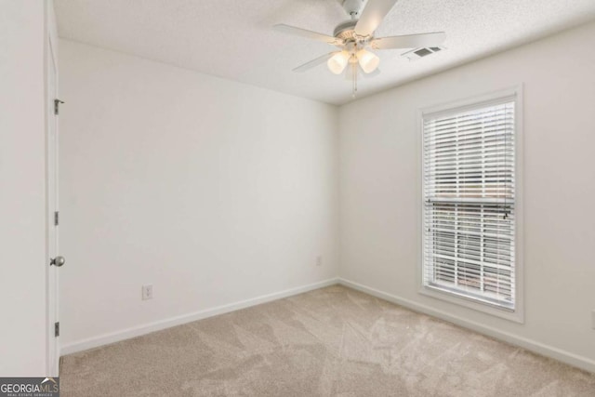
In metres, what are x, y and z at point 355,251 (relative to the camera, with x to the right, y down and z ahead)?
(0.76, 0.70, 4.02)

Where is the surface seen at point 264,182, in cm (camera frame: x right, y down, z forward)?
(-38, -18, 355)

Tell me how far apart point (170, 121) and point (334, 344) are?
97.9 inches

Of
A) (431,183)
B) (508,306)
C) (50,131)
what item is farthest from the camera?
(431,183)

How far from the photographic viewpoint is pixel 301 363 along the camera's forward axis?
7.52ft

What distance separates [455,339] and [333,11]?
9.07 feet

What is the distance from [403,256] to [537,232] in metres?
1.28

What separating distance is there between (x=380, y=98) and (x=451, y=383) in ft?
9.54

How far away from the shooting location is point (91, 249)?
8.25 ft

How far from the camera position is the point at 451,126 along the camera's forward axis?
9.87 ft

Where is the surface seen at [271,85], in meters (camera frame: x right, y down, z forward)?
(-0.30, -1.27, 3.42)

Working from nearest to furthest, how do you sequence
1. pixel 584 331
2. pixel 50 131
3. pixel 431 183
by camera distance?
pixel 50 131 < pixel 584 331 < pixel 431 183

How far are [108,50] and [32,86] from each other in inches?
69.7

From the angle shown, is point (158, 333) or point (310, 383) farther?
point (158, 333)

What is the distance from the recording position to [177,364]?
2.27 m

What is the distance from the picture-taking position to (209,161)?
3.12 meters

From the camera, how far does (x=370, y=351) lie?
8.07ft

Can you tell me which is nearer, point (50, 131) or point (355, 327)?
point (50, 131)

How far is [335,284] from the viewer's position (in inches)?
166

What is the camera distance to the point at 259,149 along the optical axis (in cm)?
350

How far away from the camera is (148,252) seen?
110 inches

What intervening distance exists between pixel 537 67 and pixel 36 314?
3.48 m
